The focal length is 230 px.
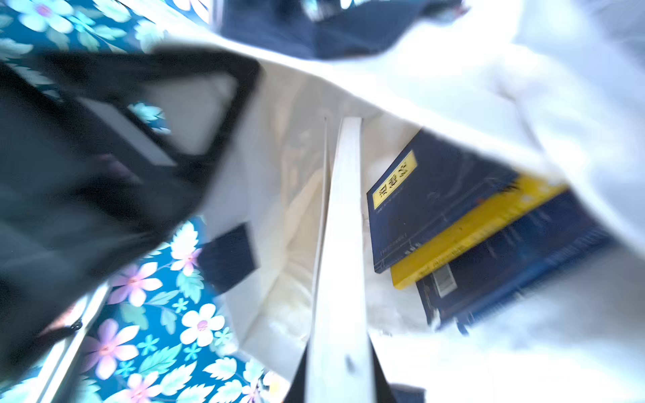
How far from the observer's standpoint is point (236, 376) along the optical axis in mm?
603

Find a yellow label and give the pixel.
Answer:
[395, 180]

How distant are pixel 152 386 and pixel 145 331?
0.12 meters

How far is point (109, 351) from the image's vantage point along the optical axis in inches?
18.93

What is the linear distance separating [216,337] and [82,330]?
0.26 metres

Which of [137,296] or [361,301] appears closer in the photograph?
[361,301]

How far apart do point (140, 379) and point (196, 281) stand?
0.676 ft

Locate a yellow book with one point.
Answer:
[470, 230]

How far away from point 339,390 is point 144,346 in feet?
2.24

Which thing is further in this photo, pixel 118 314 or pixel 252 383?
pixel 252 383

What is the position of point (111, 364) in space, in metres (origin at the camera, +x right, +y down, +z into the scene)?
(-0.469, 0.333, 0.480)

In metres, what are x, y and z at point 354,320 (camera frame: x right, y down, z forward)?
(0.006, 0.031, 0.061)

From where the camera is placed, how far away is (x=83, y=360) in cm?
45.7

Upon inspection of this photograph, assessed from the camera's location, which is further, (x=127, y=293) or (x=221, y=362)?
(x=221, y=362)

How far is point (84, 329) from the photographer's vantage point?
1.510 ft

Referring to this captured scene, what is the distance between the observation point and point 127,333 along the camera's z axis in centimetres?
50.1

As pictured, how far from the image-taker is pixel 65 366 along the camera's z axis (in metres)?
0.43

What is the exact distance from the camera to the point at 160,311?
0.54 metres

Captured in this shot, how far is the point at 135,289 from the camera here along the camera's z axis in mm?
516
